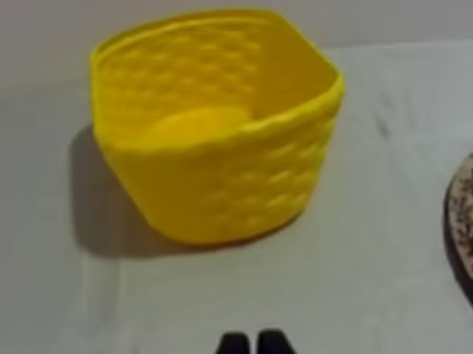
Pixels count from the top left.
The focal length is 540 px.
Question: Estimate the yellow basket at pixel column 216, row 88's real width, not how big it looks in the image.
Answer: ~0.170 m

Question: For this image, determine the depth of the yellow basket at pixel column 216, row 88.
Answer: ~0.564 m

